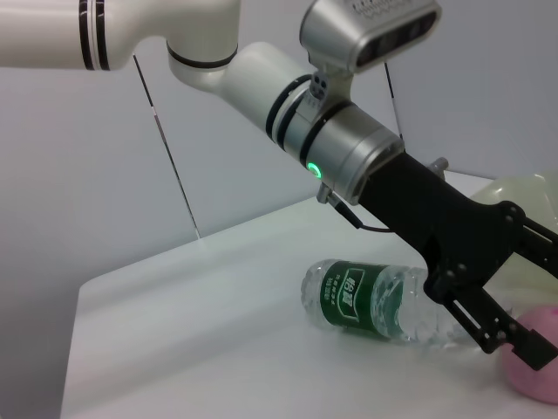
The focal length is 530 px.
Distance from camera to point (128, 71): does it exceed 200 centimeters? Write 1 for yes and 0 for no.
0
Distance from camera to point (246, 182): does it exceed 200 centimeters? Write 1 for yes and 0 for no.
0
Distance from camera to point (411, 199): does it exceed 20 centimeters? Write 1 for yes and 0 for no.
1
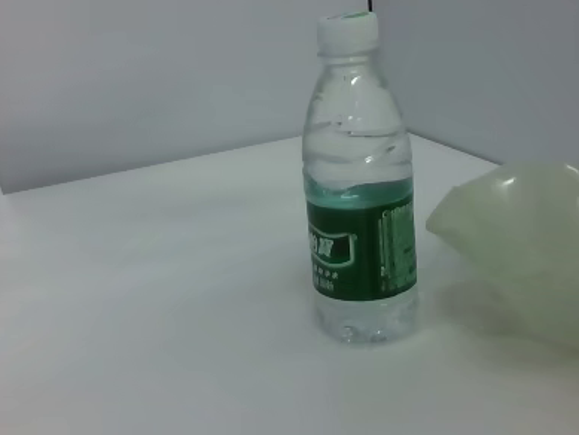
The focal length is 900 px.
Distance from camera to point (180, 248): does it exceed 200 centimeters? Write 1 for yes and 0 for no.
0
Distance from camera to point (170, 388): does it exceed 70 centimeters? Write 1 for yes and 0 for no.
0
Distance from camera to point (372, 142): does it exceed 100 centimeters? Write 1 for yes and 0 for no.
0
